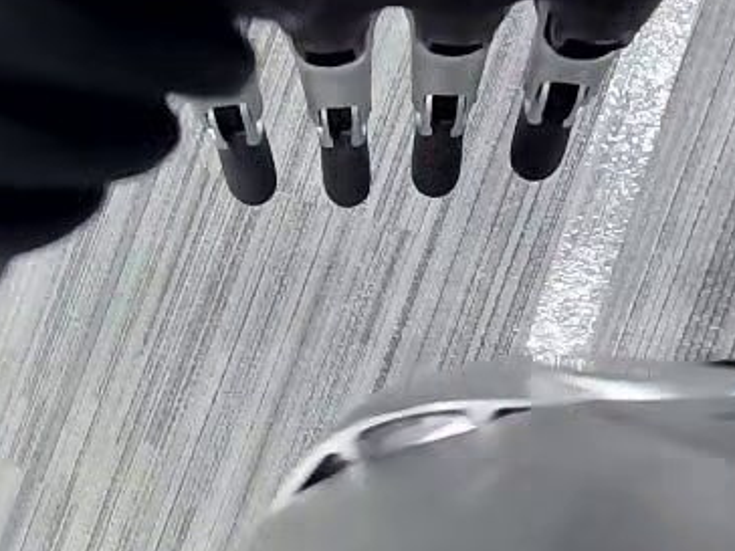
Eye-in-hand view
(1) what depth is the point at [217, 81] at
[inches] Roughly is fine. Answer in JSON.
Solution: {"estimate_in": 3}
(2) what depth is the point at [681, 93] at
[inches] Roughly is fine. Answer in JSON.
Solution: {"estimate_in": 21}
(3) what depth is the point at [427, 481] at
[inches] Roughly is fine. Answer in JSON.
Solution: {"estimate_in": 7}
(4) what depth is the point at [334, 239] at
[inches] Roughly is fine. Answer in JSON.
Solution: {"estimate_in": 24}
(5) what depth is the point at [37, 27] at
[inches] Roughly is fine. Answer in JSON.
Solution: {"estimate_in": 2}
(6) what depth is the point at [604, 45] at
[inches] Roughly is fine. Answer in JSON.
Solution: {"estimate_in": 5}
